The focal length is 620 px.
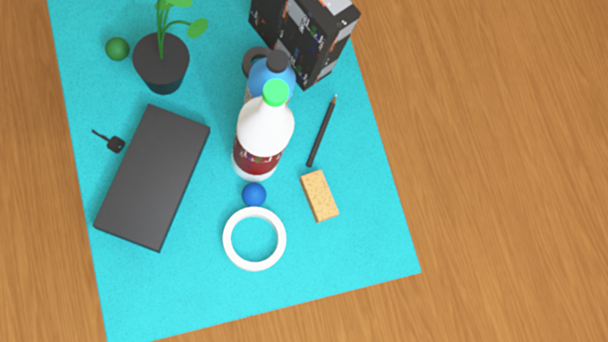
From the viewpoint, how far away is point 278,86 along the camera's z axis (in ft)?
2.387

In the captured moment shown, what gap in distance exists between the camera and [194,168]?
0.982 metres

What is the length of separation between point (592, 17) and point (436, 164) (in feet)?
2.756

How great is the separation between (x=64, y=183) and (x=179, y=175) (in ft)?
3.372

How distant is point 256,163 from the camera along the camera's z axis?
2.944ft

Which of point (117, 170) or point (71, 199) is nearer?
point (117, 170)

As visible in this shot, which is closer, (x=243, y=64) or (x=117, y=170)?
(x=117, y=170)

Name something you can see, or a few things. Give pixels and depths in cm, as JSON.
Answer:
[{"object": "pencil", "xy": [321, 132], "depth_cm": 103.3}, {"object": "box", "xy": [300, 9], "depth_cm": 87.7}, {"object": "ball", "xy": [117, 48], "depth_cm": 98.2}, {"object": "bottle", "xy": [262, 132], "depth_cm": 80.1}]

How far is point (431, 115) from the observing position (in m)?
2.084

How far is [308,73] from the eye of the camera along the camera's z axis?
3.254 feet

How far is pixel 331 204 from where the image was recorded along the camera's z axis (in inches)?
38.93

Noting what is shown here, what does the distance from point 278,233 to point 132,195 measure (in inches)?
9.09

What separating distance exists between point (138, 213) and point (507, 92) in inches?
62.18

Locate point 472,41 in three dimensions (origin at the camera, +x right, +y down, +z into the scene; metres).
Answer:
(0.582, -0.449, 2.180)

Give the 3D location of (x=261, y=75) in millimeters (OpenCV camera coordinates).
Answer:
(-59, -133, 860)

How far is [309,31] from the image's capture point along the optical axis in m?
0.897

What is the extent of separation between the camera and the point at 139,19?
41.01 inches
